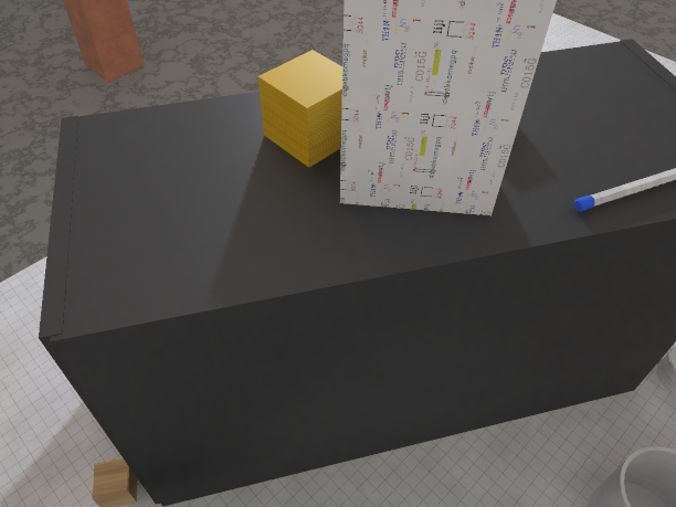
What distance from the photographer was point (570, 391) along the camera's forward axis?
0.556 metres

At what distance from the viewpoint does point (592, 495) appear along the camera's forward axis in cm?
52.3

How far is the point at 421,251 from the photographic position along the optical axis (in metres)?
0.351

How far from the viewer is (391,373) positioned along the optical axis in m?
0.435

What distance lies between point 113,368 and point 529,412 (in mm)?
406

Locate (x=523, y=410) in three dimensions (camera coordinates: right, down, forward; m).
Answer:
(0.179, 0.151, 0.563)

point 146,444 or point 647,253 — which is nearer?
point 647,253

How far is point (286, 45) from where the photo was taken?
2656 millimetres

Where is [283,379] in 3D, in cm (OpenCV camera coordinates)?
(-3.8, 8.7, 40.0)

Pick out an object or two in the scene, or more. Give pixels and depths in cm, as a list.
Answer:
- cube (304, 106): 36.2 cm
- pencil (635, 187): 37.9 cm

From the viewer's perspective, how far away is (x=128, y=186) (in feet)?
1.263

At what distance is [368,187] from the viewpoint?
36.2cm

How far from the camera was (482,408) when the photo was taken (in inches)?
20.94

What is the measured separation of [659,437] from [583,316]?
220mm

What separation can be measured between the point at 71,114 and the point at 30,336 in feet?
6.368

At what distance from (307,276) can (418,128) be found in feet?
0.347

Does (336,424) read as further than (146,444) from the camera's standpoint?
Yes
